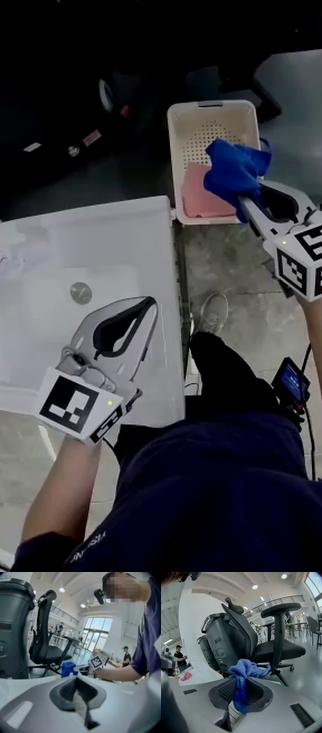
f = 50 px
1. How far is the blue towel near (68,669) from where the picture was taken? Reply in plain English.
Relative to the camera, the blue towel near (68,669) sits at a depth of 0.29 meters.
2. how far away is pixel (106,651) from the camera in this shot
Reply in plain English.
The camera is separated from pixel (106,651) by 3.88 meters.
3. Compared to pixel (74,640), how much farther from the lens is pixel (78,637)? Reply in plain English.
Measured from the camera, pixel (78,637) sits behind pixel (74,640) by 5.29 meters.
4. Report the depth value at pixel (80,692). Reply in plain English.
Measured from the camera, pixel (80,692) is 0.08 meters away.
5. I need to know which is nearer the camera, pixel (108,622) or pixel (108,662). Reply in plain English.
Of pixel (108,622) and pixel (108,662), the one in front from the camera's view is pixel (108,662).
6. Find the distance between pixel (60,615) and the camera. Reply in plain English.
Measured from the camera, pixel (60,615) is 4.10 meters away.
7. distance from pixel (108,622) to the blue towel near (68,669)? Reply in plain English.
The vector from pixel (108,622) to the blue towel near (68,669) has a length of 5.60 meters.
